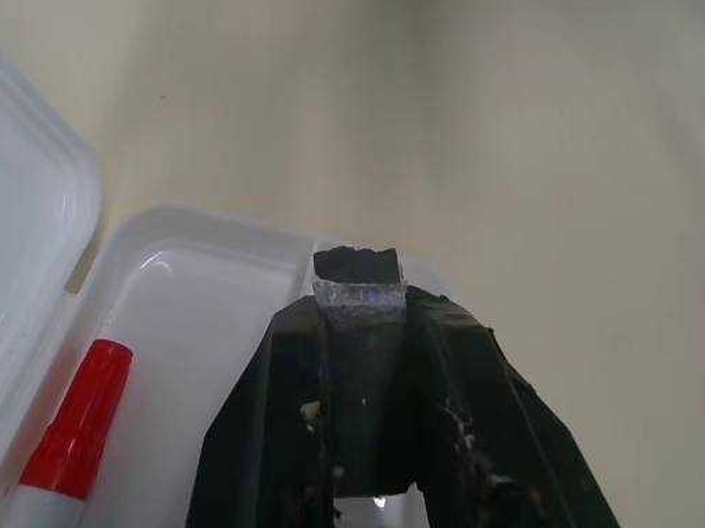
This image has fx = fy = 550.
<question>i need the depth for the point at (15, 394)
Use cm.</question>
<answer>approx. 11.4 cm</answer>
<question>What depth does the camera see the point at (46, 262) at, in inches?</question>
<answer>approx. 5.0 in</answer>
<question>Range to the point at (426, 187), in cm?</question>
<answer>approx. 17.5 cm</answer>
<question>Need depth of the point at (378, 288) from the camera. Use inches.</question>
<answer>approx. 3.4 in</answer>
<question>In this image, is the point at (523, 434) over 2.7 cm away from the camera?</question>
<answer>yep</answer>
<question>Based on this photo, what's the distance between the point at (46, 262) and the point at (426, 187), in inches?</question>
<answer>approx. 4.4 in</answer>
